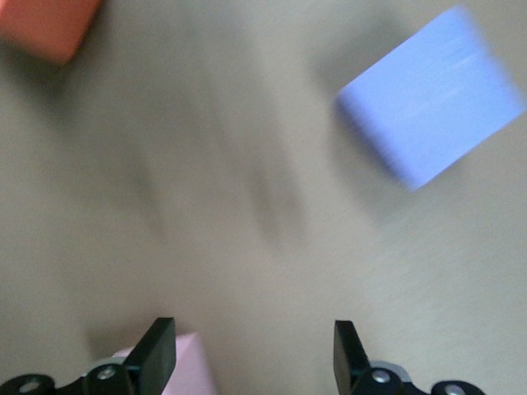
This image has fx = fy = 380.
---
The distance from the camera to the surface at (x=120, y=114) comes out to 24.1 cm.
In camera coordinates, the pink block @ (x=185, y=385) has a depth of 22.8 cm.
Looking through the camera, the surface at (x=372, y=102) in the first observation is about 17.0 cm away.
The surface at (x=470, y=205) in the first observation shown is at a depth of 23.1 cm.
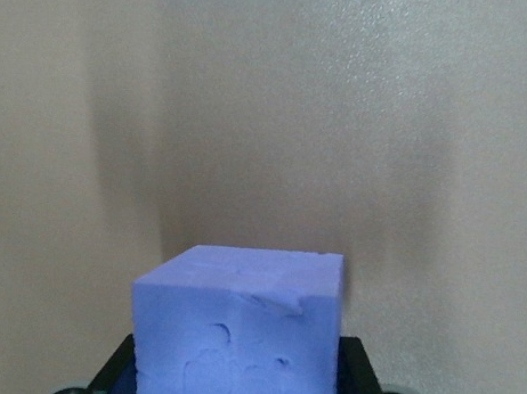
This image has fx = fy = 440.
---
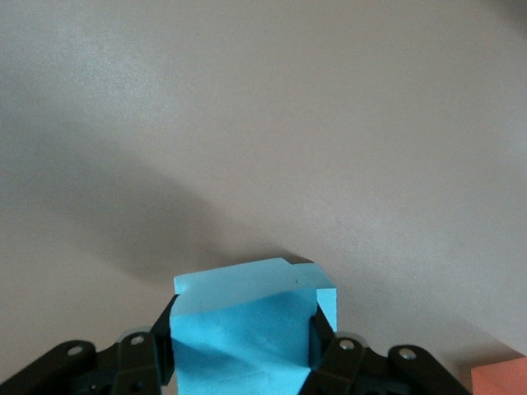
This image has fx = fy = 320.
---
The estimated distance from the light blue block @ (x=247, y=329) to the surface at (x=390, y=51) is 26.1 cm.
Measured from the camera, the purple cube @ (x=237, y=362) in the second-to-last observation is 13.1 cm away.
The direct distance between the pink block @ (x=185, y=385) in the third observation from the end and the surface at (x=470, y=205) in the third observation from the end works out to 20.8 cm.
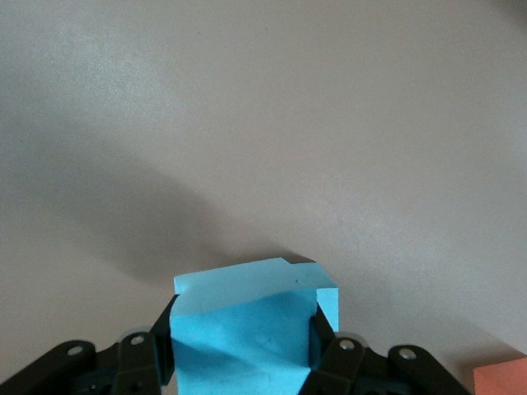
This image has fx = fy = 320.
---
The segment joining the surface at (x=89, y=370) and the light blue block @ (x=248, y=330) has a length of 5.5 cm.
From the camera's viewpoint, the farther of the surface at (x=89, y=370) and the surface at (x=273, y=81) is the surface at (x=273, y=81).
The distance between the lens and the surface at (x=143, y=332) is 11.9 cm.
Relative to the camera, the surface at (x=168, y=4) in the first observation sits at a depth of 23.1 cm.
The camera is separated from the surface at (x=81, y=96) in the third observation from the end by 19.3 cm.
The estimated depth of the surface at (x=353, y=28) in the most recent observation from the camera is 26.7 cm.
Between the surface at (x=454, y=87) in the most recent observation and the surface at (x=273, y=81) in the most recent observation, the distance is 16.3 cm.
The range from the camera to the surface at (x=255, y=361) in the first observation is 25.5 cm.
